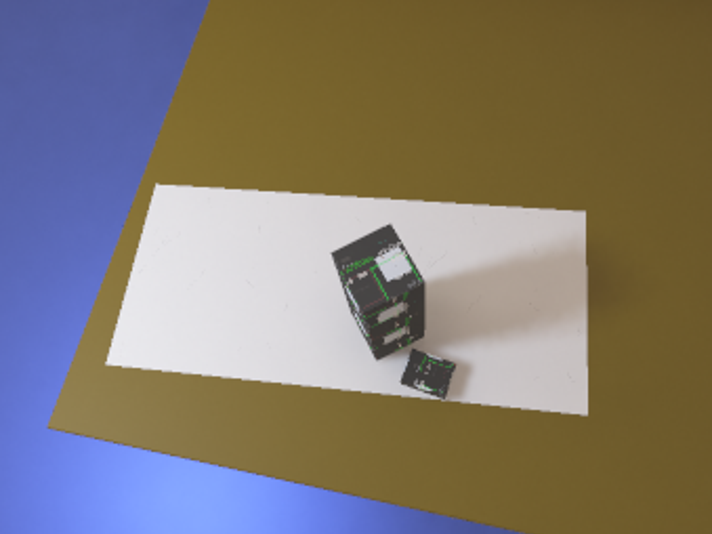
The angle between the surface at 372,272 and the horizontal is 0°.
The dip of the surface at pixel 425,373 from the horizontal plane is 0°.
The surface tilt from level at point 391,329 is 90°.
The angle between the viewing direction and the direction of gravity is 24°.
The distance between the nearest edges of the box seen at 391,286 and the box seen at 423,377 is 1.1cm.
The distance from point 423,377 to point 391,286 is 18.6cm.
